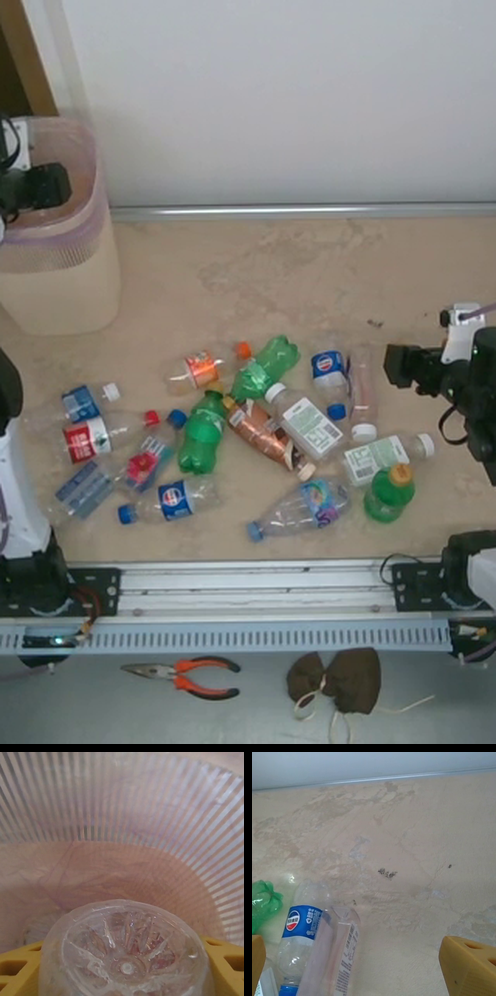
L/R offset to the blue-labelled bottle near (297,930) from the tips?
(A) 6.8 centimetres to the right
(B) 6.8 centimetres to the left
B
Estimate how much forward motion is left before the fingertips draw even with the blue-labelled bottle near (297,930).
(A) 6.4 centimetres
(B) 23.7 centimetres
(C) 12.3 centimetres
C
